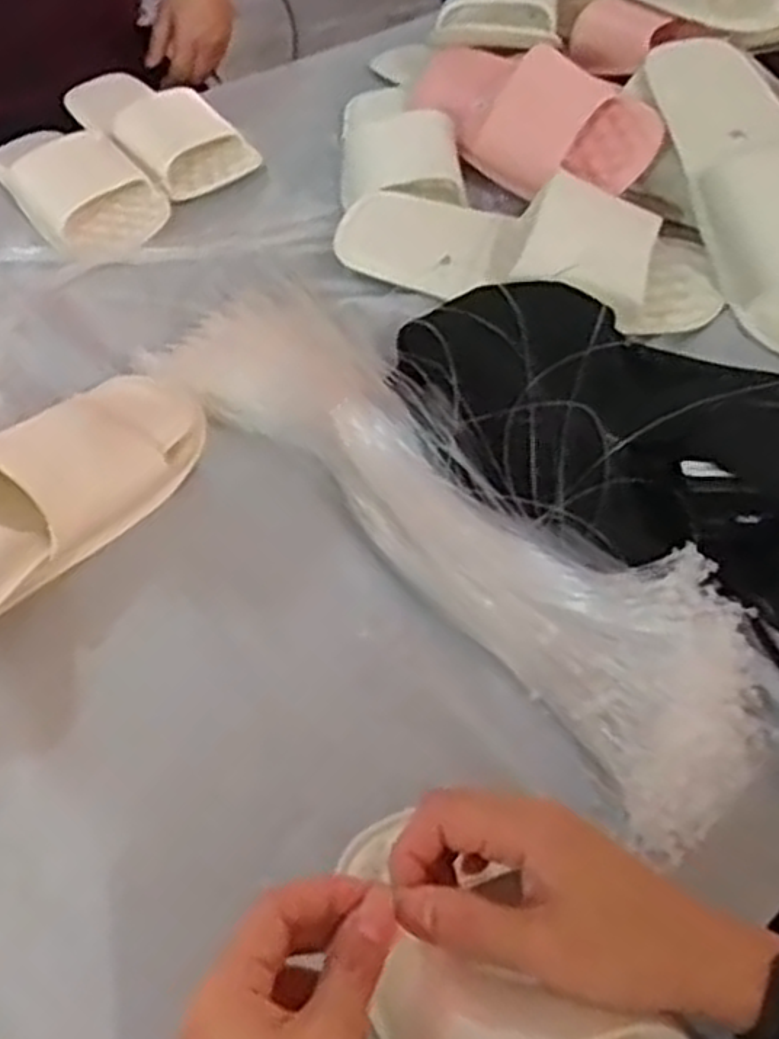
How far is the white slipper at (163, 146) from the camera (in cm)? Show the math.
Edges: (99, 77), (230, 184)
Physical span across the view: about 15.1 cm
Span in pixels = sqrt((230 - 99)^2 + (184 - 77)^2) = 169 px
Focal length: about 1020 px
Distance = focal length * physical span / span in pixels = 1020 * 15.1 / 169 = 91.1 cm
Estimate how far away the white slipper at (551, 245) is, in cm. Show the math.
Edges: (334, 232), (724, 301)
Physical span across the view: about 28.5 cm
Span in pixels = sqrt((724 - 334)^2 + (301 - 232)^2) = 396 px
Distance = focal length * physical span / span in pixels = 1020 * 28.5 / 396 = 73.4 cm
